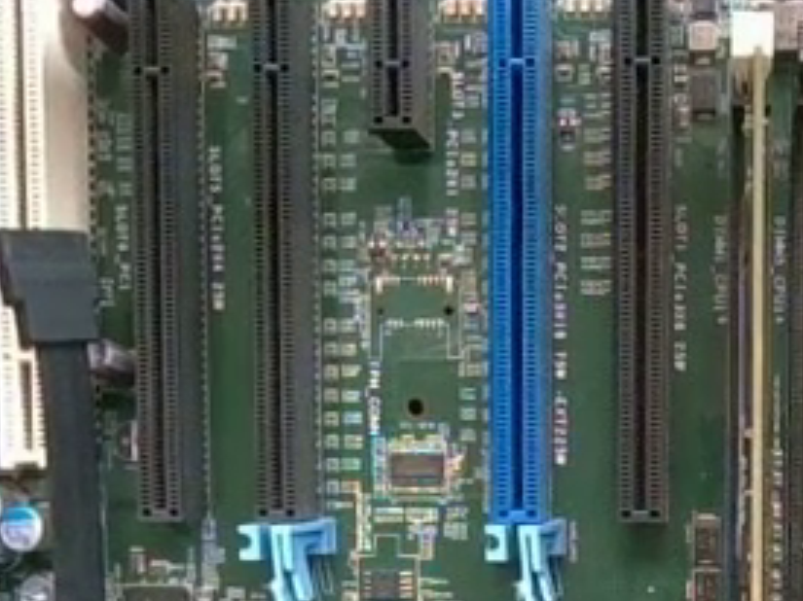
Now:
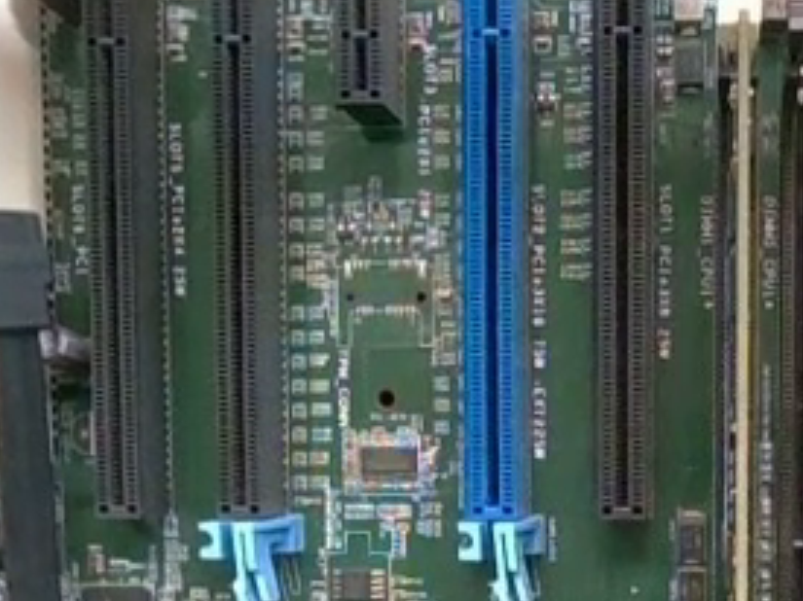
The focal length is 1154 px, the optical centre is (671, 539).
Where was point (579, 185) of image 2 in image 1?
[599, 205]
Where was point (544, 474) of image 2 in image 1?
[566, 479]
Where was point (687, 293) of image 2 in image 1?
[701, 308]
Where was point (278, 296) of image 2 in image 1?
[312, 309]
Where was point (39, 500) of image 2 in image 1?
[86, 504]
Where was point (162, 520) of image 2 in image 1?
[200, 524]
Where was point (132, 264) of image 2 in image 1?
[174, 279]
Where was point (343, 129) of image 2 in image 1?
[374, 153]
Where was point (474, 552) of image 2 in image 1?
[500, 554]
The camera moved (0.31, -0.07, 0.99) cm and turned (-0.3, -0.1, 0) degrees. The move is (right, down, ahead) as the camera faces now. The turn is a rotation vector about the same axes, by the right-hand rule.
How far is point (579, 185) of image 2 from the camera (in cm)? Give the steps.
Same point in image 1: (599, 205)
Lens distortion: small
With the camera's turn undone = (599, 205) rotated by (0.3, 0.1, 0) degrees = (601, 198)
Disparity in x = 601 − 579 = 22 px
Pixels from centre = 601 − 671 = -70 px
Depth = (focal length × move right − pixels from centre × move ahead) / disparity = (1154 × 0.31 − (-70) × 0.99) / 22 = (357.74 − (-69.3)) / 22 = 427.04 / 22 = 19.4 cm
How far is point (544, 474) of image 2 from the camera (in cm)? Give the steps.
Same point in image 1: (566, 479)
Lens distortion: small
With the camera's turn undone = (566, 479) rotated by (0.3, 0.1, 0) degrees = (568, 473)
Disparity in x = 568 − 544 = 24 px
Pixels from centre = 568 − 671 = -103 px
Depth = (focal length × move right − pixels from centre × move ahead) / disparity = (1154 × 0.31 − (-103) × 0.99) / 24 = (357.74 − (-101.97)) / 24 = 459.71 / 24 = 19.2 cm
